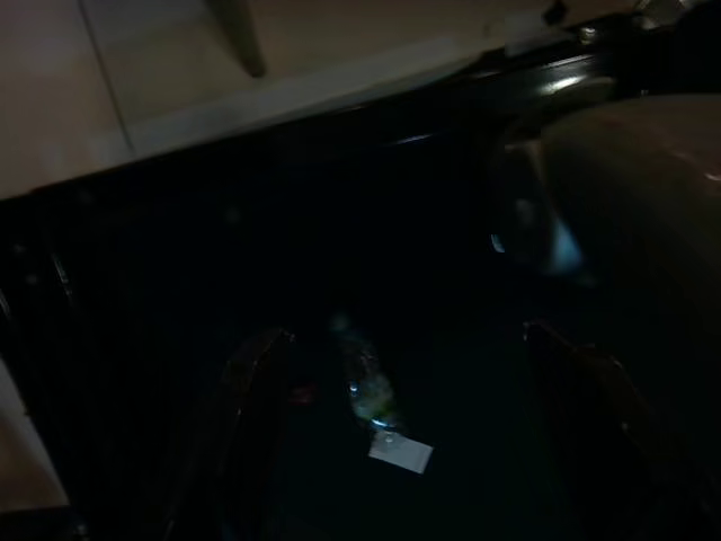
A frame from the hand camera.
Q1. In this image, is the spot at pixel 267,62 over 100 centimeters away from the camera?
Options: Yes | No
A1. No

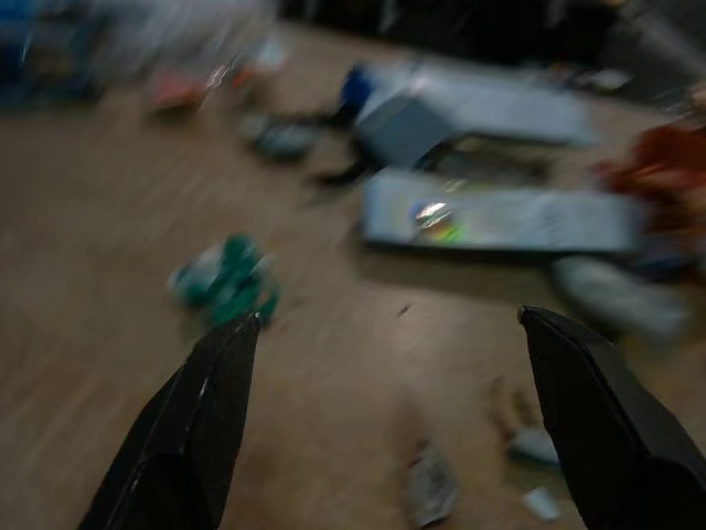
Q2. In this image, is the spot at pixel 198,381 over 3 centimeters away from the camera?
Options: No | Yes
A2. Yes

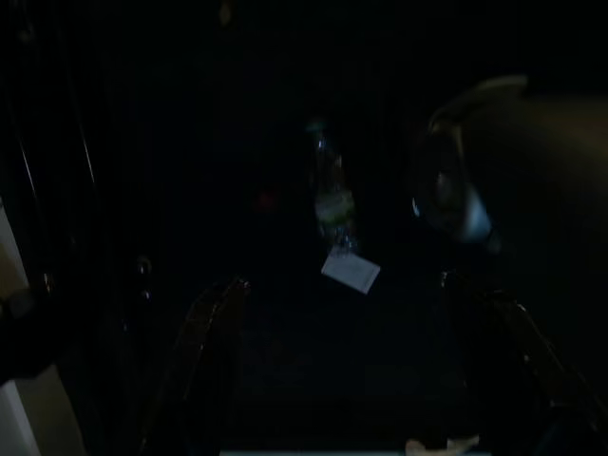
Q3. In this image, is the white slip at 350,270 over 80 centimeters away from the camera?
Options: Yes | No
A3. No

